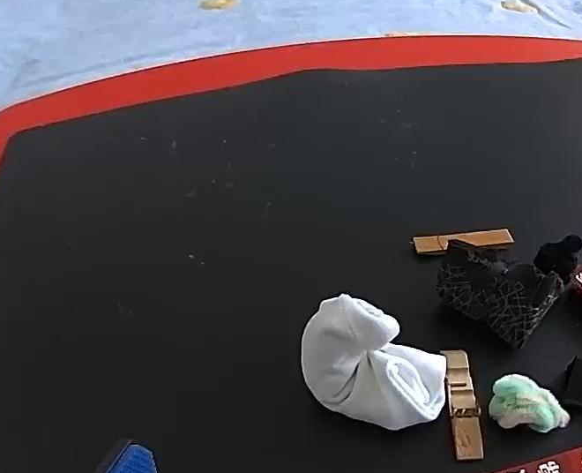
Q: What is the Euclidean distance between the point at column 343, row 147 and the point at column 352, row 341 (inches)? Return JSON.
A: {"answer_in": 8.0}
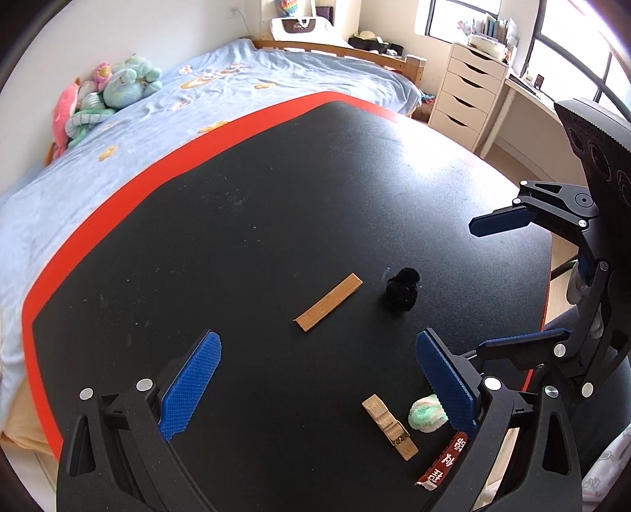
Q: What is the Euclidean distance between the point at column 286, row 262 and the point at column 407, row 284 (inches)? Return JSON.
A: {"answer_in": 3.9}
